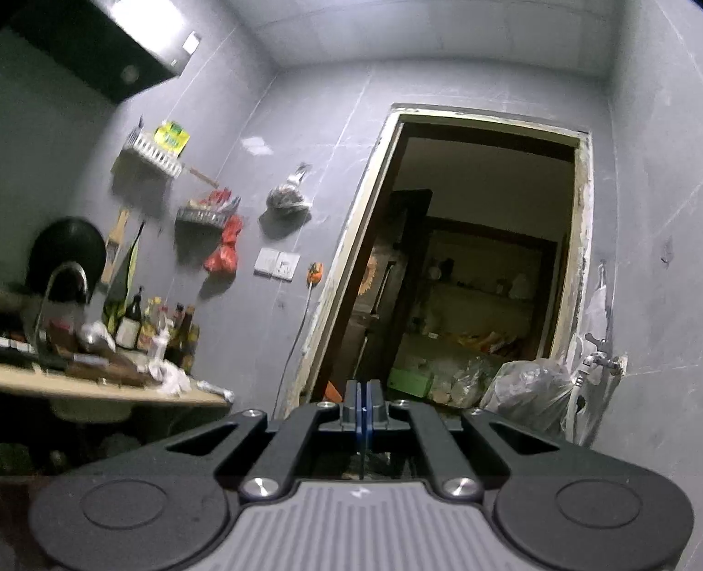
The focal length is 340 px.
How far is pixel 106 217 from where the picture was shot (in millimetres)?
974

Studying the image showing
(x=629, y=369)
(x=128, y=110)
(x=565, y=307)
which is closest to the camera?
(x=629, y=369)

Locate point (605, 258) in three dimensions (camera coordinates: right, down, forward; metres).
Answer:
(0.715, -0.092, 0.764)

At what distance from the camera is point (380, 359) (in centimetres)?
173.5

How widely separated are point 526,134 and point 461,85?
321 millimetres

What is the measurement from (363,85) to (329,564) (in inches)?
59.35

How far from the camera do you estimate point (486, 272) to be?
79.90 inches

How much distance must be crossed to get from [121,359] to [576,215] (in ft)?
4.847

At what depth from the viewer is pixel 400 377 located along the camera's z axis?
77.26 inches

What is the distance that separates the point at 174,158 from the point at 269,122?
48.3 cm

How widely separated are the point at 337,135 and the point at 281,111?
370mm

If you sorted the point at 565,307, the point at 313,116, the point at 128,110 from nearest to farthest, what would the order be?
the point at 565,307 < the point at 128,110 < the point at 313,116

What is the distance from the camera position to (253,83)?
4.560 feet

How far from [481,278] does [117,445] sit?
2.085 m

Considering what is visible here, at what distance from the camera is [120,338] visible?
105.7cm

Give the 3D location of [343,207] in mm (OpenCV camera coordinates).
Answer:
(-28, -262, 1115)

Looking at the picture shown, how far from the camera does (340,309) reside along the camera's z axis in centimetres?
108.2

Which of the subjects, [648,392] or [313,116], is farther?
[313,116]

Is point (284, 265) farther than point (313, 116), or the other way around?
point (313, 116)

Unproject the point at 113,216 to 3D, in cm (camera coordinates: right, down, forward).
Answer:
(-86.7, -26.7, 100.1)

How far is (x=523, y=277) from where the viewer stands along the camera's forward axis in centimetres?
189.9

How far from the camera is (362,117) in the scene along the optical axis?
3.956 ft

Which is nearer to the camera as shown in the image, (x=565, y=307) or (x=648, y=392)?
(x=648, y=392)
